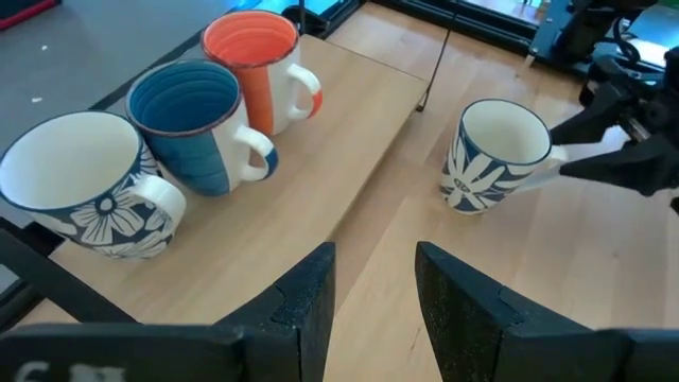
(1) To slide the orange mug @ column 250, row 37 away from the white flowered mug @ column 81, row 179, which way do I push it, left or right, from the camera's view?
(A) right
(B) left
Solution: A
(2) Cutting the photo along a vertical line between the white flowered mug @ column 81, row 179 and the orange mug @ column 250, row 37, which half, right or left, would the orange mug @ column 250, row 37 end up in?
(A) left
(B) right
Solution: B
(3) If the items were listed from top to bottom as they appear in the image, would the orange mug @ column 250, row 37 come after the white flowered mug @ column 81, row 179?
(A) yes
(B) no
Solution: B
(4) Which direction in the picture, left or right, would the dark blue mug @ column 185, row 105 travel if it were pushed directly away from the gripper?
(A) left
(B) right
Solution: A
